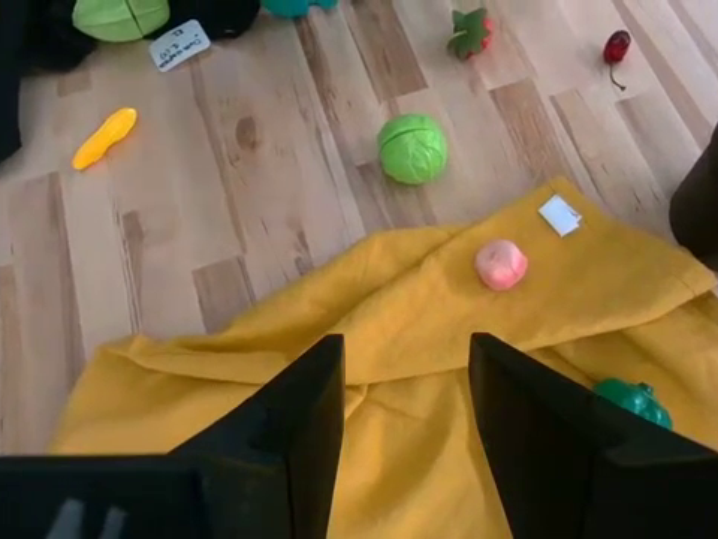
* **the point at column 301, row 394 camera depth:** 0.08 meters
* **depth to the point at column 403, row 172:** 0.35 meters
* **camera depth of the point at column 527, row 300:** 0.32 meters
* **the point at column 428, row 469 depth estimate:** 0.30 meters
